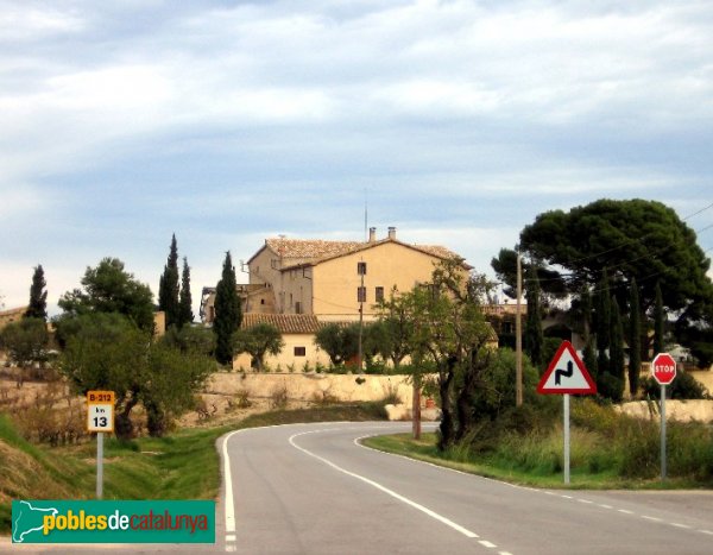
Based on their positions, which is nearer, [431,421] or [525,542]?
[525,542]

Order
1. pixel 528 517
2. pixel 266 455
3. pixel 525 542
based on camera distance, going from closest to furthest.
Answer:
pixel 525 542 < pixel 528 517 < pixel 266 455

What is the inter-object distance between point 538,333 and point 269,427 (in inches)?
759

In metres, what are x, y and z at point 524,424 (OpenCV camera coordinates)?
(6.21, 5.44, 41.78)

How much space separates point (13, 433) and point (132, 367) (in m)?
28.1

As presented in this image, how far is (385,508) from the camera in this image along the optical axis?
59.6 ft

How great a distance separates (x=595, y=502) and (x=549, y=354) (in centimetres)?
5777

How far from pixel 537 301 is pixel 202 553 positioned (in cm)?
6139

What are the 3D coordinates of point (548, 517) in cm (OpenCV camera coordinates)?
(280, 350, 1648)

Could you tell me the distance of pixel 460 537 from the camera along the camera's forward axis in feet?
45.5

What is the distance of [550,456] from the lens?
29938 millimetres

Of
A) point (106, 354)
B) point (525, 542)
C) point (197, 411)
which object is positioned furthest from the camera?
point (197, 411)

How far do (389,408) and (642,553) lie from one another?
211ft

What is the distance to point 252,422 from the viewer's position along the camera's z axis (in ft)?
225

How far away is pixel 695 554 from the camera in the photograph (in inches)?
485

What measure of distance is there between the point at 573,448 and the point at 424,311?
53.0 feet

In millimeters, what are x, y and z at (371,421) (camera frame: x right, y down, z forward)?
(979, 9477, 74562)

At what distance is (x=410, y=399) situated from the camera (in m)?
79.9

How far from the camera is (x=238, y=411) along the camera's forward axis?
7325cm

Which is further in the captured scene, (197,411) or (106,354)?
(197,411)

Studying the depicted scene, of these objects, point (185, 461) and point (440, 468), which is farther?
point (185, 461)

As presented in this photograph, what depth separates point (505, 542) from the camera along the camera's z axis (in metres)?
13.4

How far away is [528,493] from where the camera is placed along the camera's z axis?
21.9m
